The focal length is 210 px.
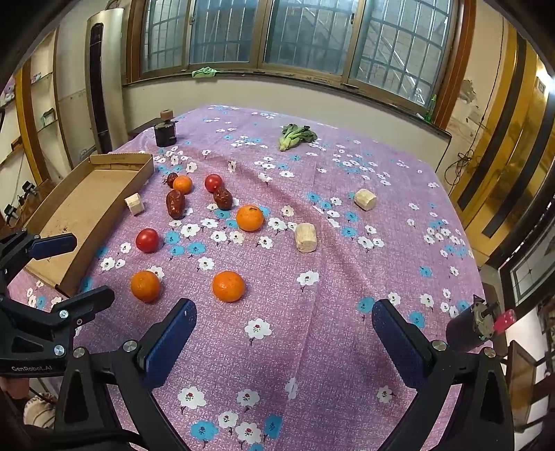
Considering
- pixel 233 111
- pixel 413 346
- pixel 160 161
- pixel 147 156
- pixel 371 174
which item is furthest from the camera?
pixel 233 111

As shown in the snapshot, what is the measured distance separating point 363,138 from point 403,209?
382 mm

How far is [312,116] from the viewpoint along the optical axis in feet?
3.986

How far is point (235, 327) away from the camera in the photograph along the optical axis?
198mm

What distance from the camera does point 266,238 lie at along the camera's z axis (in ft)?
0.932

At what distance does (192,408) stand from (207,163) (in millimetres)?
409

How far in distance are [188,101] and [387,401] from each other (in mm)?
1909

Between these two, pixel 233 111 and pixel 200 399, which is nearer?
pixel 200 399

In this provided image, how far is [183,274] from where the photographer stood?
0.747 feet

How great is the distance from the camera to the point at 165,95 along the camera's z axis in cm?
129.3

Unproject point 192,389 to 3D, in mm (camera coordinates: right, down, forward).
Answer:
(-82, 136, 146)

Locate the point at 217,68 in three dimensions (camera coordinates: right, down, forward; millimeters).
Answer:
(-501, -1305, 1190)

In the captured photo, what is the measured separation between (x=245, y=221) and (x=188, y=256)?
8.6 cm

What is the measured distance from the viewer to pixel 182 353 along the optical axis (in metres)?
0.167

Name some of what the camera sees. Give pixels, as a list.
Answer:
- small motor (475, 326)

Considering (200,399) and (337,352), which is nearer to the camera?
(200,399)

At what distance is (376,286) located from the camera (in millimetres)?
252

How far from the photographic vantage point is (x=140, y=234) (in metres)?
0.226
